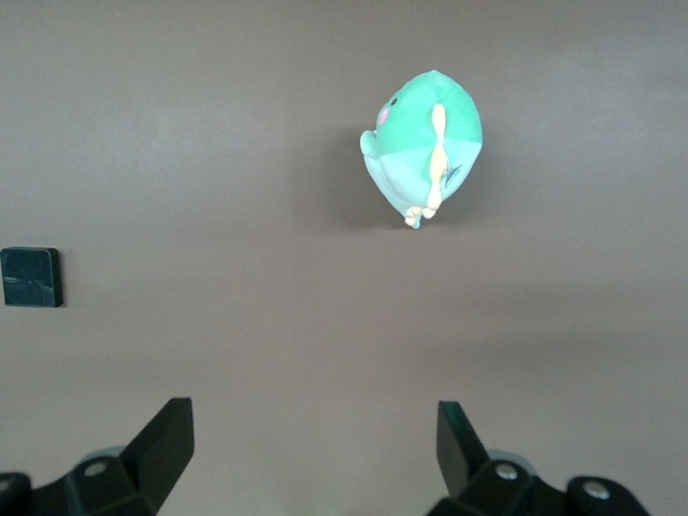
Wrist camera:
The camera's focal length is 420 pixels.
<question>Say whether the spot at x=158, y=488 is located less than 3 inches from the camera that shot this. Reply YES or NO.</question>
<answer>NO.</answer>
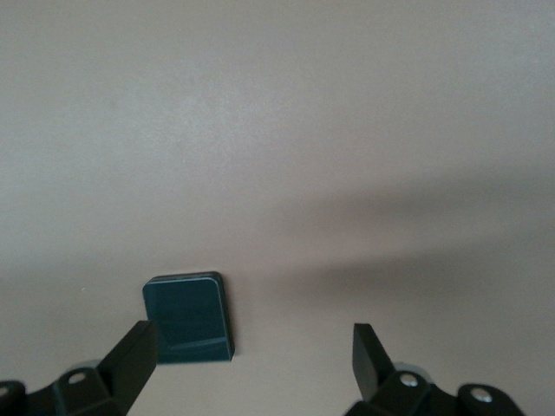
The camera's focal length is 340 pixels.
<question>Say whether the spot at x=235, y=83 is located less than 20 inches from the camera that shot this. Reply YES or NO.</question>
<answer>YES.</answer>
